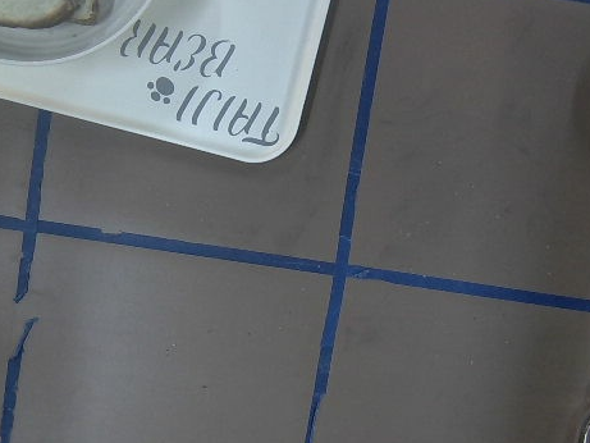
1. Tell me the distance between the spot at (x=269, y=10) and the spot at (x=5, y=17). Answer in mm.
198 mm
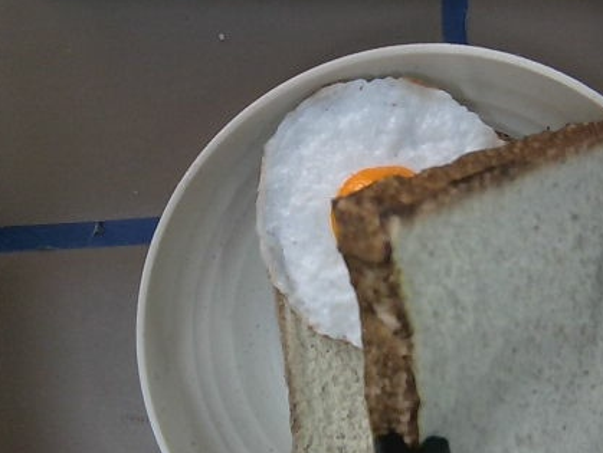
2. Tell me the distance between the spot at (x=213, y=374) and the spot at (x=133, y=85). Answer in mm.
111 mm
